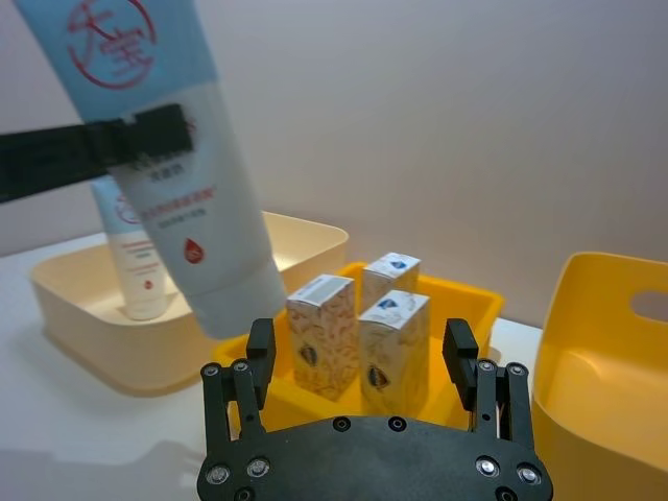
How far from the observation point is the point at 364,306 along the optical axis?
40.6 centimetres

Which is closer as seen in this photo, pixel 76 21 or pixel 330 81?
pixel 76 21

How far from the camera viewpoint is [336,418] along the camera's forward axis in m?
0.123

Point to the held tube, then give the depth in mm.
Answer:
[177,167], 175 mm

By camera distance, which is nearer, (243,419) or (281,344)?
(243,419)

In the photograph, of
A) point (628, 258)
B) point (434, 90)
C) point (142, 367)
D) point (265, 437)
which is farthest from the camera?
point (434, 90)

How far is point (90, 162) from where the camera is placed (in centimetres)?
16.2

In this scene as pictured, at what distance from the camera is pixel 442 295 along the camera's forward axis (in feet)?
1.474

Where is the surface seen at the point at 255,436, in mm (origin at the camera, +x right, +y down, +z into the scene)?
(-24, 54, 119)

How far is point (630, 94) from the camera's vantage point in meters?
0.389

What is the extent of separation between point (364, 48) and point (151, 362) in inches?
17.17

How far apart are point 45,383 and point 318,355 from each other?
0.270 meters

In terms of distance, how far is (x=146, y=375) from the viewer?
14.39 inches

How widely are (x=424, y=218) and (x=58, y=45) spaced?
44.6 centimetres

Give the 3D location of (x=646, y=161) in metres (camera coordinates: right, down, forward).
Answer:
(0.304, -0.087, 0.397)

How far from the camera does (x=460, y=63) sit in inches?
18.16

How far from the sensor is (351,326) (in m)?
0.379

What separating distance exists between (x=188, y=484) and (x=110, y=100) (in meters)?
0.264
